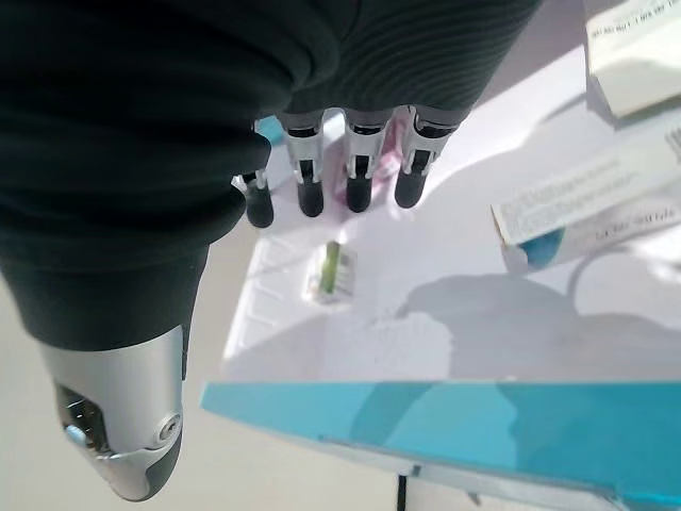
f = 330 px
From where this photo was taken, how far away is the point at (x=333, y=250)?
358 mm
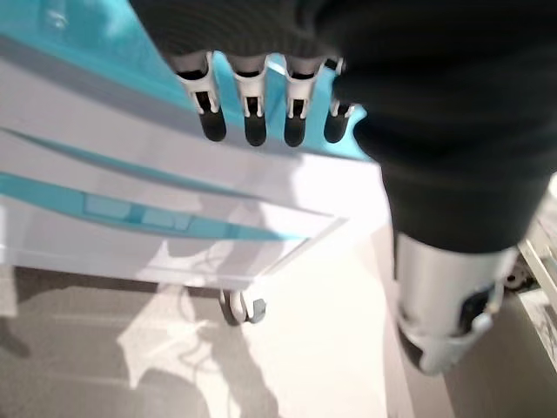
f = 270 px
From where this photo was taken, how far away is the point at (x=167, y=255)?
384 mm
